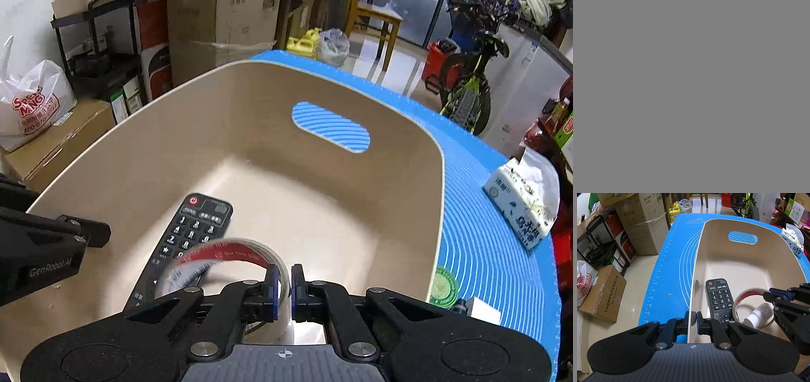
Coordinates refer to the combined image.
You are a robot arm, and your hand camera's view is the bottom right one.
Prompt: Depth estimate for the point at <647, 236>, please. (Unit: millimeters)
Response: About 766 mm from the camera.

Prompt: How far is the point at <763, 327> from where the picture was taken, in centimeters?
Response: Close to 17.7 cm.

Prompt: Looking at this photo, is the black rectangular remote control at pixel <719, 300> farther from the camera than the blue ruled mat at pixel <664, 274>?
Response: No

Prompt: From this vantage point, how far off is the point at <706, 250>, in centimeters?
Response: The depth is 23.8 cm.

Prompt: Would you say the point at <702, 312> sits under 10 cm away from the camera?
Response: No

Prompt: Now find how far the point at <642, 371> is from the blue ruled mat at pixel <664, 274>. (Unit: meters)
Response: They're about 0.255 m apart.

